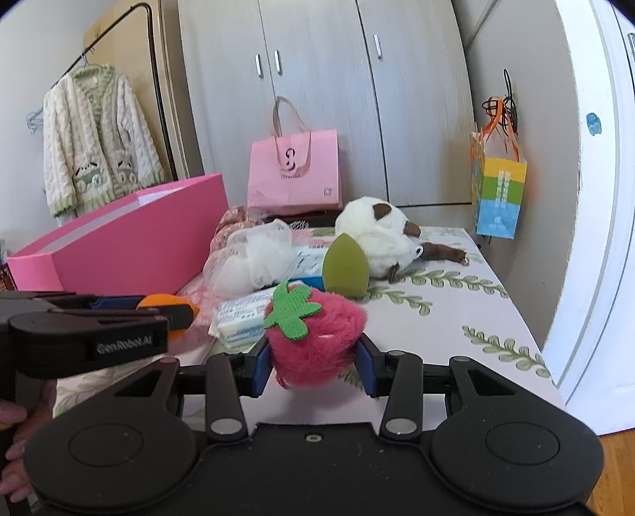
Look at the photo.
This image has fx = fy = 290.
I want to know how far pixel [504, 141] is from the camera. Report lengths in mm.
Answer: Estimated at 558 mm.
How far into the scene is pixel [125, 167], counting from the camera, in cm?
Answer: Approximately 101.6 cm.
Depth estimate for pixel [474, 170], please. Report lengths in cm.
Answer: It's about 66.6 cm away.
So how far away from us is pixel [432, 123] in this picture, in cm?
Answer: Somewhere near 86.1 cm.
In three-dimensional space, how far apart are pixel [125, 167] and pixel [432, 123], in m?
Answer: That's roughly 1.222 m.
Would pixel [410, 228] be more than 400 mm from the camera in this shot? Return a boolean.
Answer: false
